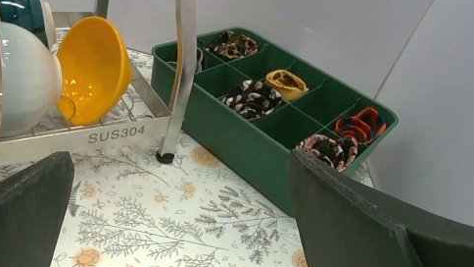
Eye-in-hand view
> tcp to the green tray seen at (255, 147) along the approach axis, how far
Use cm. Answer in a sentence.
To be level with the green tray seen at (255, 147), the gripper must still advance 17.8cm.
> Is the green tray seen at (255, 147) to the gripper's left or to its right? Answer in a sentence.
With respect to the fingers, the green tray seen at (255, 147) is located on the right.
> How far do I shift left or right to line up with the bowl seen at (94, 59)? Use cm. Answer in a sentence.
The horizontal offset in the image from the tool tip to the bowl seen at (94, 59) is 10.3cm left.
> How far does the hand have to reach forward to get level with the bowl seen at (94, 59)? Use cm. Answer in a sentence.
Along the gripper's pointing direction, the bowl seen at (94, 59) lies ahead of the fingertips by 25.6cm.
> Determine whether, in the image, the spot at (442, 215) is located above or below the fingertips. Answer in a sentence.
The spot at (442, 215) appears below the fingertips in the image.
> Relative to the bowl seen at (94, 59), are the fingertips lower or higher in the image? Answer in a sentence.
The fingertips are lower in the image.
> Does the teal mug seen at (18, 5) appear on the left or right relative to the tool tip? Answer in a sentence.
Measured against the claw, the teal mug seen at (18, 5) lies left.
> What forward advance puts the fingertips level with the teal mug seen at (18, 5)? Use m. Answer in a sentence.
Along the gripper's pointing direction, the teal mug seen at (18, 5) lies ahead of the fingertips by 0.301m.
